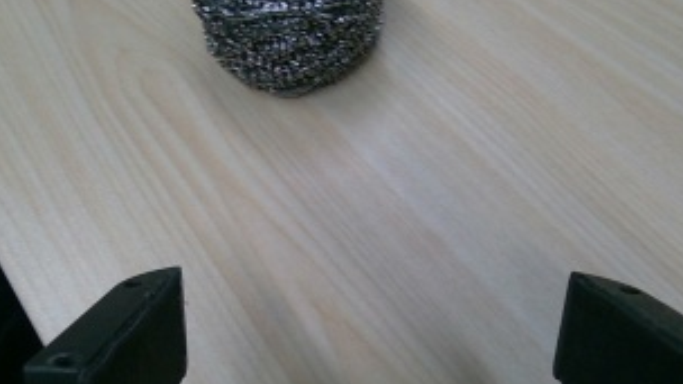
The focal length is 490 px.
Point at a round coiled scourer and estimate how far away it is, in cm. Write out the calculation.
Position in the image: (288, 37)
Opposite edges: (207, 42), (374, 42)
Span in the image = 374 - 207 = 167 px
Real span ≈ 5.1 cm
Depth = focal length * real span / span in the image = 490 * 5.1 / 167 = 15.0 cm
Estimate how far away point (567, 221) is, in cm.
13.9
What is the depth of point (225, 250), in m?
0.144
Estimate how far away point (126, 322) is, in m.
0.073
